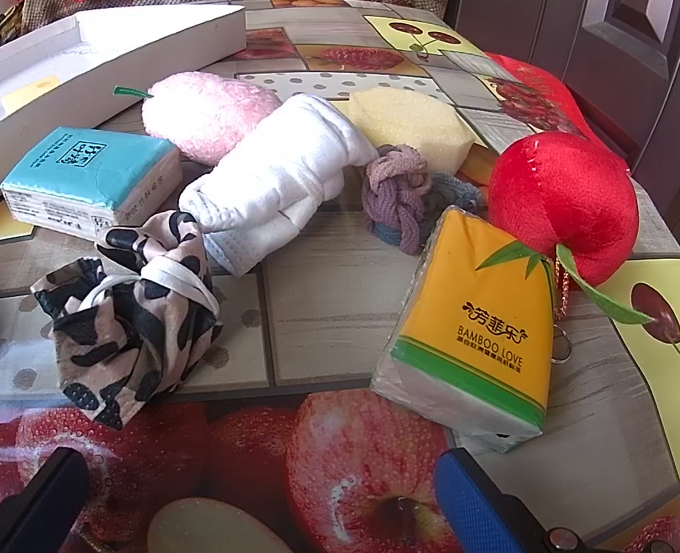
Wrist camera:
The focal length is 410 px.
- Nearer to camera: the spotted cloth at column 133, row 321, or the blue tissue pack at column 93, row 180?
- The spotted cloth.
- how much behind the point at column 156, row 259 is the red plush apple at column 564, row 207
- 3cm.
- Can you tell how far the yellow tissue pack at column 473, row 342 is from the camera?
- 11cm.
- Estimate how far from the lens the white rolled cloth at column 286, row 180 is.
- 14cm.
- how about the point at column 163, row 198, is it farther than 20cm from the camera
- No.
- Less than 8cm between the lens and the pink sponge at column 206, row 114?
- No.
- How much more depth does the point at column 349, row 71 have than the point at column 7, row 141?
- 15cm.
